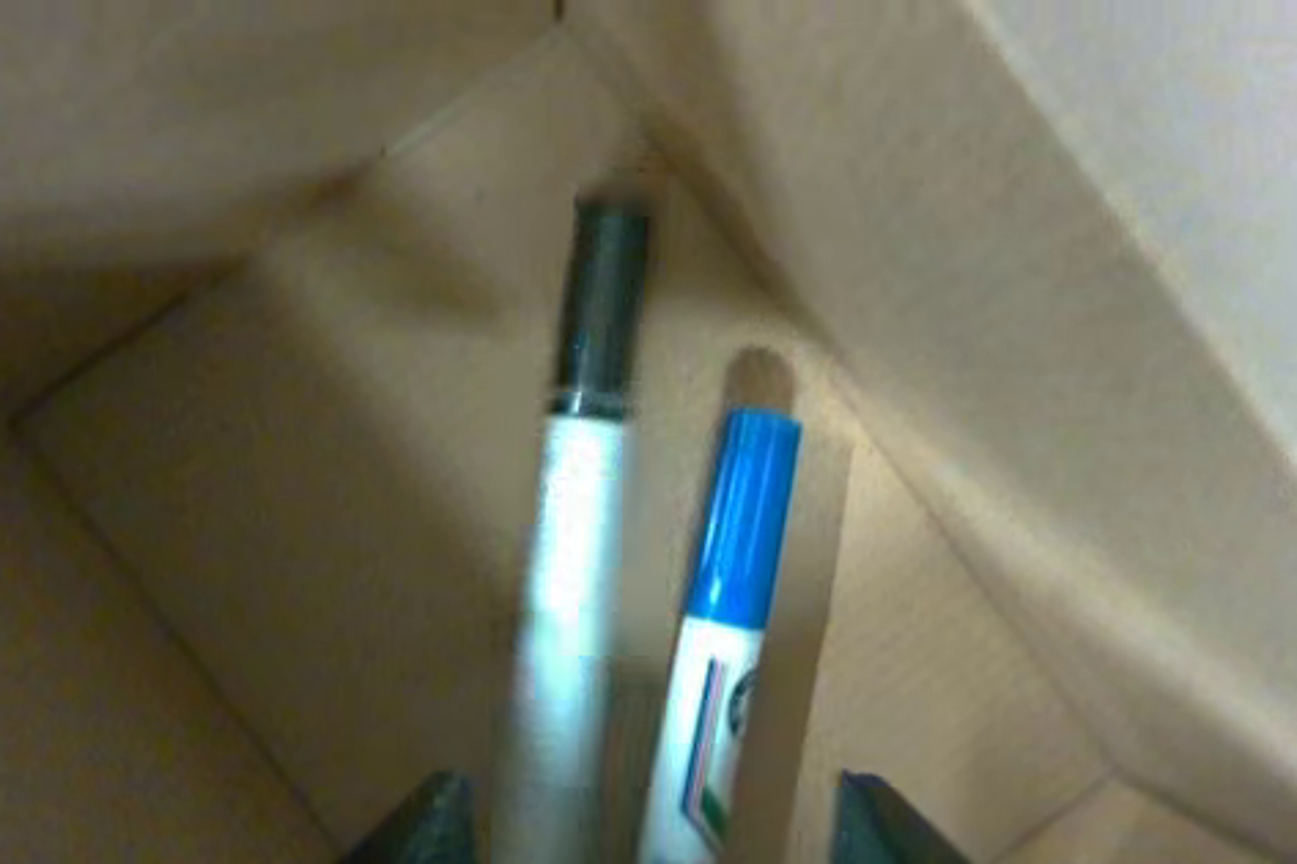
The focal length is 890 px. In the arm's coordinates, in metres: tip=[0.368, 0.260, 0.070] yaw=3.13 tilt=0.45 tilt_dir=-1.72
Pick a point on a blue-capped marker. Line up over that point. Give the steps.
Blue-capped marker: pixel (730, 596)
Spot straight below the gripper: (634, 676)
Gap right in the picture ≈ 0.017 m
Gap up in the picture ≈ 0.017 m
Picture right, in the arm's axes = (cos(yaw), sin(yaw)) = (cos(3.13), sin(3.13)) = (-1.000, 0.012)
Picture up, in the arm's axes = (-sin(yaw), cos(yaw)) = (-0.012, -1.000)
Move = gap right × picture right + gap up × picture up = 0.017 × (-1.000, 0.012) + 0.017 × (-0.012, -1.000) = (-0.017, -0.017) m
New position = tip + move = (0.368, 0.260) + (-0.017, -0.017) = (0.351, 0.243) m
Length of the move = √((-0.017)² + (-0.017)²) = 0.024 m
Lined up already (within 0.02 m)? 0.024 ≥ 0.02, so no
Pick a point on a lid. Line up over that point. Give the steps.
Lid: pixel (760, 440)
Spot straight below the gripper: (634, 676)
Gap right in the picture ≈ 0.022 m
Gap up in the picture ≈ 0.045 m
Picture right, in the arm's axes = (cos(yaw), sin(yaw)) = (cos(3.13), sin(3.13)) = (-1.000, 0.012)
Picture up, in the arm's axes = (-sin(yaw), cos(yaw)) = (-0.012, -1.000)
Move = gap right × picture right + gap up × picture up = 0.022 × (-1.000, 0.012) + 0.045 × (-0.012, -1.000) = (-0.023, -0.045) m
New position = tip + move = (0.368, 0.260) + (-0.023, -0.045) = (0.345, 0.215) m
Length of the move = √((-0.023)² + (-0.045)²) = 0.051 m
Lined up already (within 0.02 m)? 0.051 ≥ 0.02, so no
